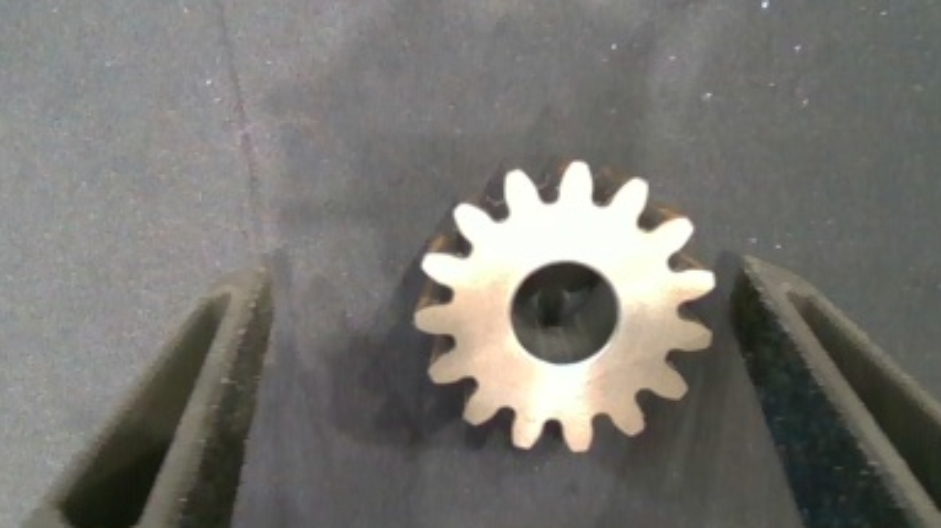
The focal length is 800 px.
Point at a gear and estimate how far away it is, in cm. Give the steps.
Position in the image: (561, 320)
Opposite edges: (559, 425), (571, 165)
Apparent size = sqrt((571 - 559)^2 + (425 - 165)^2) = 260 px
Physical size: about 3.8 cm
Depth = focal length * physical size / apparent size = 800 * 3.8 / 260 = 11.7 cm
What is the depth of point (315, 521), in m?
0.150
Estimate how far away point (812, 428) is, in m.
0.095
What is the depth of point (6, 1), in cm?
13.0
